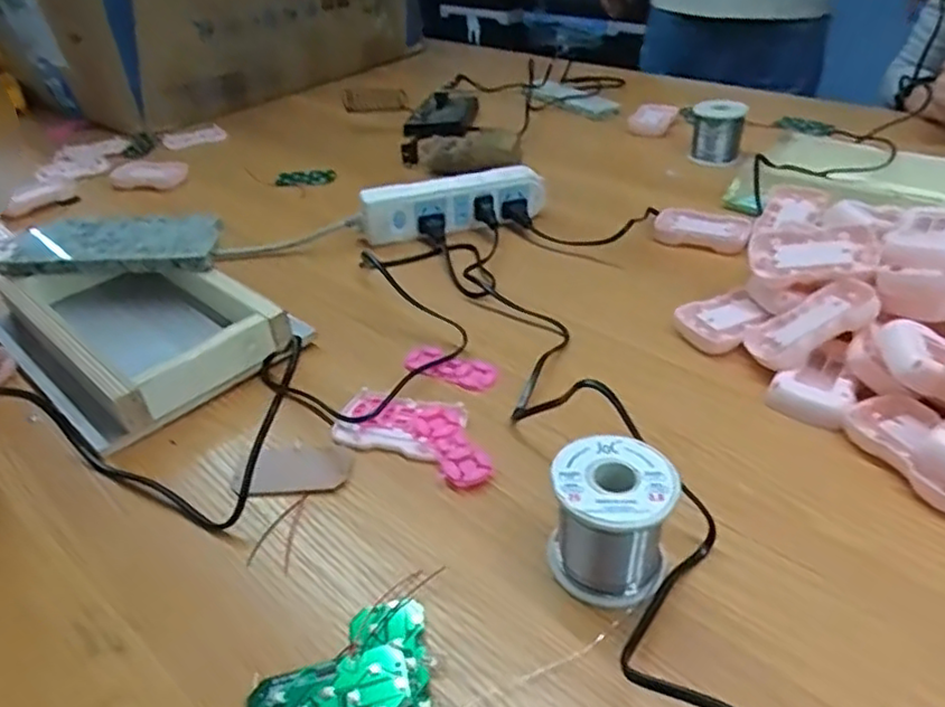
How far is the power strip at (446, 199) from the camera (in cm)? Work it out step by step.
Edge pixels: (360, 220), (546, 190)
True span ≈ 19.6 cm
Span in pixels = sqrt((546 - 360)^2 + (220 - 190)^2) = 188 px
Focal length ≈ 690 px
Distance = focal length * true span / span in pixels = 690 * 19.6 / 188 = 71.9 cm
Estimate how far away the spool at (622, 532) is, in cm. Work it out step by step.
Edge pixels: (614, 434), (614, 608)
True span ≈ 9.2 cm
Span in pixels = 608 - 434 = 174 px
Distance = focal length * true span / span in pixels = 690 * 9.2 / 174 = 36.5 cm
